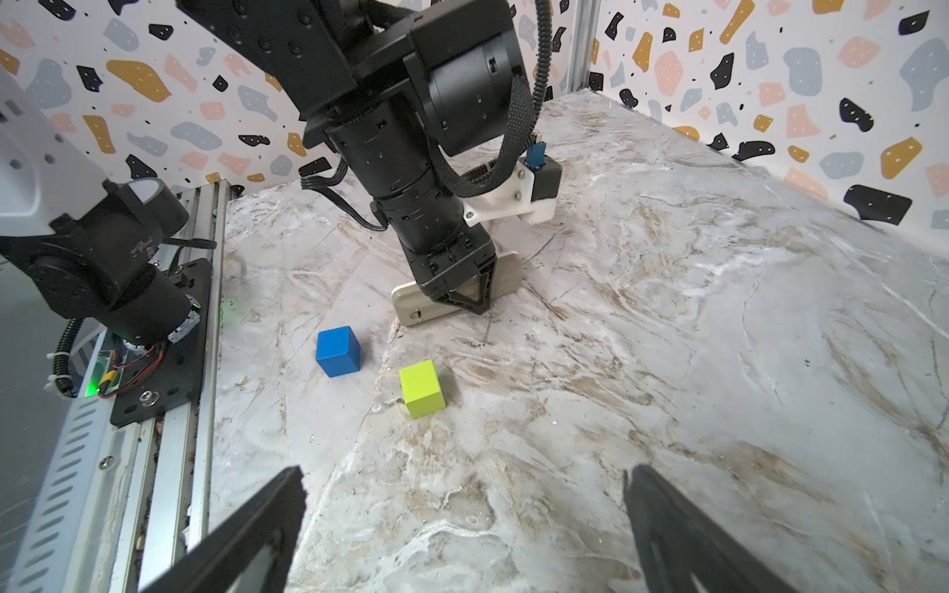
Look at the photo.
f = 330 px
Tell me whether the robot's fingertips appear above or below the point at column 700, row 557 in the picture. Above
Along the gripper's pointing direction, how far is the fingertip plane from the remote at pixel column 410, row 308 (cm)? 22.9 cm
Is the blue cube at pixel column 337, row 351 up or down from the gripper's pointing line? Down
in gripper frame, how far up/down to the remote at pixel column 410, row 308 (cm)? Down: 7.5 cm
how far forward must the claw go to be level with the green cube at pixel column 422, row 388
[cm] 14.6 cm
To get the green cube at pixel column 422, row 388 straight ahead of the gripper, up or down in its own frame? Down
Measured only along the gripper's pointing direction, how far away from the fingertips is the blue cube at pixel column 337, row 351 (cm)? 18.3 cm
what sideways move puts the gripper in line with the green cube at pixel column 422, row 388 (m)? Left: 0.033 m
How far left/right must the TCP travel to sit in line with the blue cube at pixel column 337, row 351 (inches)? Left: 4.4 in
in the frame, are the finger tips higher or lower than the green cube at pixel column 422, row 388 Lower
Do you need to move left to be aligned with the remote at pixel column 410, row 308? Yes
